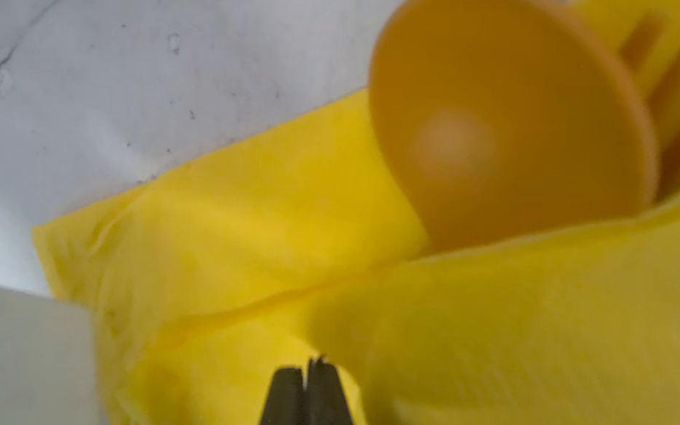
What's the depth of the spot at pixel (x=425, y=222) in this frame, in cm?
8.5
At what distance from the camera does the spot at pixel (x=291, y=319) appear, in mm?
108
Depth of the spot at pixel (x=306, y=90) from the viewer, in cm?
9.5
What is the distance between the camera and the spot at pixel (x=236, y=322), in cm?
11.8
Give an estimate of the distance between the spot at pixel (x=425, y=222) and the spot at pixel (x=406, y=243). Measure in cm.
0.7
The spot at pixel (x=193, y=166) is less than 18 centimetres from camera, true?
yes
